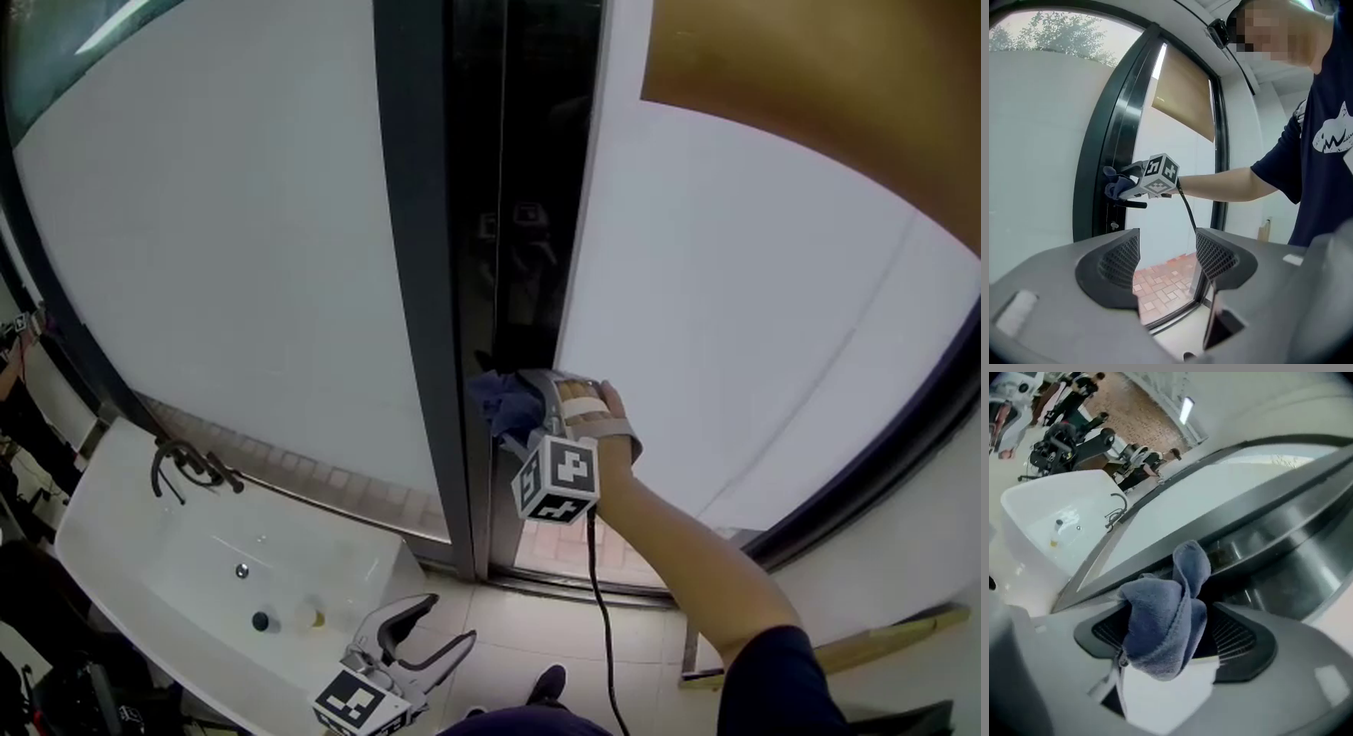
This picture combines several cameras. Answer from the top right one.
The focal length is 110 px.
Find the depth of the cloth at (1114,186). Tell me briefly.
The camera sees the cloth at (1114,186) at a depth of 305 millimetres.

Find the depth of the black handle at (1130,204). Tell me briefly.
The camera sees the black handle at (1130,204) at a depth of 361 millimetres.

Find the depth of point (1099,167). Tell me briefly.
The camera sees point (1099,167) at a depth of 306 millimetres.

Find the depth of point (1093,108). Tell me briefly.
The camera sees point (1093,108) at a depth of 284 millimetres.

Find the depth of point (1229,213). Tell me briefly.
The camera sees point (1229,213) at a depth of 831 millimetres.

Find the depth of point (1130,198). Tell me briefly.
The camera sees point (1130,198) at a depth of 316 millimetres.

